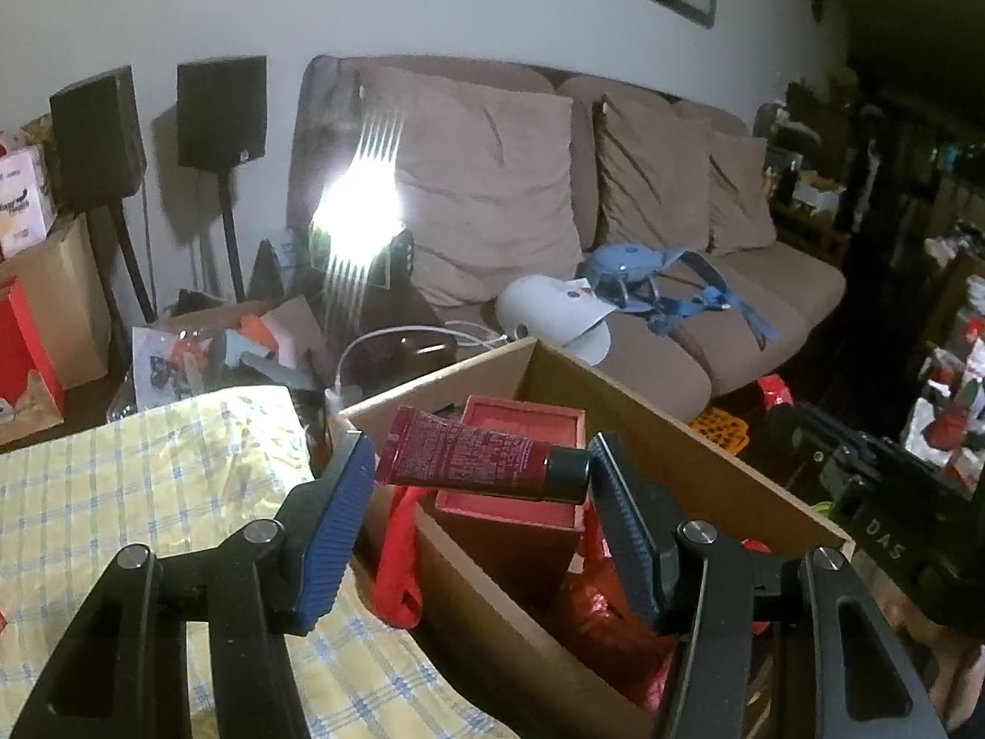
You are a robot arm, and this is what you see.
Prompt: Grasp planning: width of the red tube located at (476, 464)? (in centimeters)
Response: approx. 1.7cm

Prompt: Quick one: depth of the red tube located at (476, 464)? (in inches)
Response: approx. 4.3in

